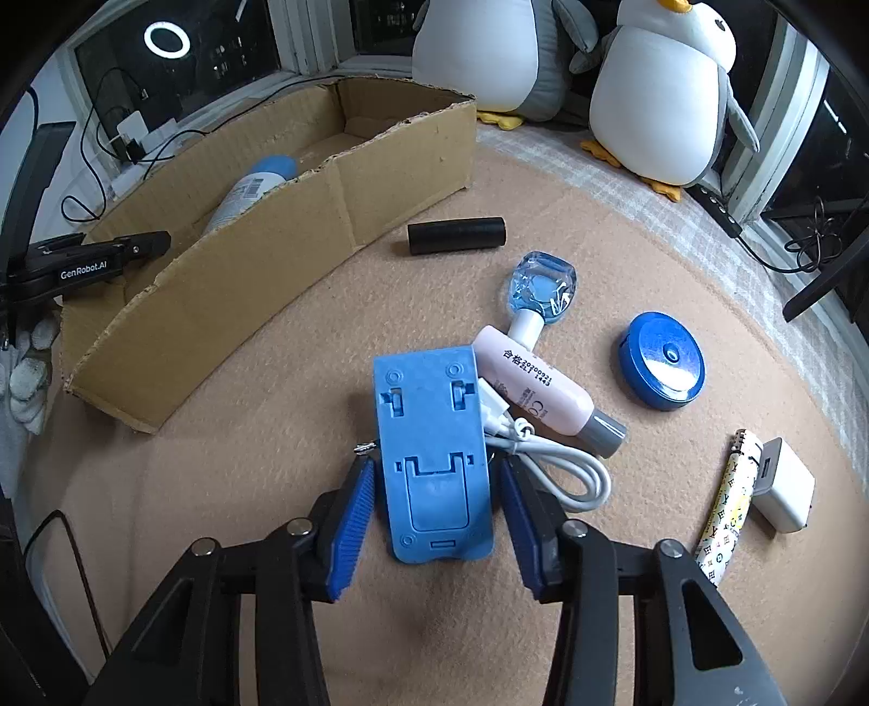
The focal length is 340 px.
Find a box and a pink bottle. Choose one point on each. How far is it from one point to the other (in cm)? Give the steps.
Box: pixel (378, 150), depth ≈ 12.4 cm
Pink bottle: pixel (520, 376), depth ≈ 12.3 cm
Gap in the image plane ≈ 11.6 cm
Depth gap = 12.4 - 12.3 = 0.1 cm
Distance = √(gap in the image plane² + depth gap²) = √(11.6² + 0.1²) = 11.6 cm
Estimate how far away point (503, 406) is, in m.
0.121
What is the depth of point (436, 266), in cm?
16.9
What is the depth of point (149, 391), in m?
0.112
